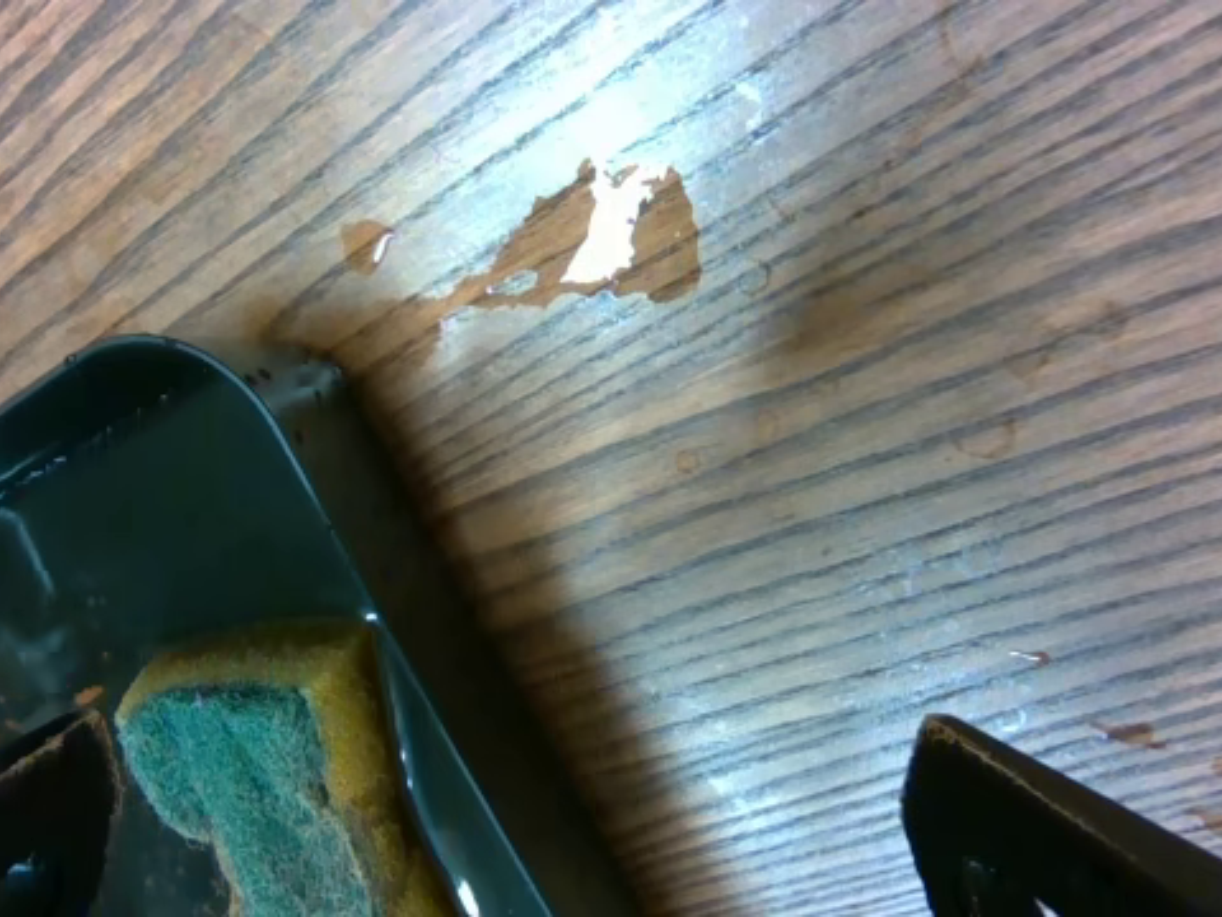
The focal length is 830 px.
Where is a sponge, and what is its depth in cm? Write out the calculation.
Pixel: (250, 717)
Edge pixels: (171, 824), (391, 759)
Size in pixels = √((391 - 171)² + (824 - 759)²) = 229 px
Actual size ≈ 4.7 cm
Depth = focal length · actual size / size in pixels = 830 · 4.7 / 229 = 17.0 cm
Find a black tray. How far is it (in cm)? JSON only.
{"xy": [166, 505], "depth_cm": 18.2}
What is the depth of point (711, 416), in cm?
15.3
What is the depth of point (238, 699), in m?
0.16
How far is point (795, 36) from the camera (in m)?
0.13
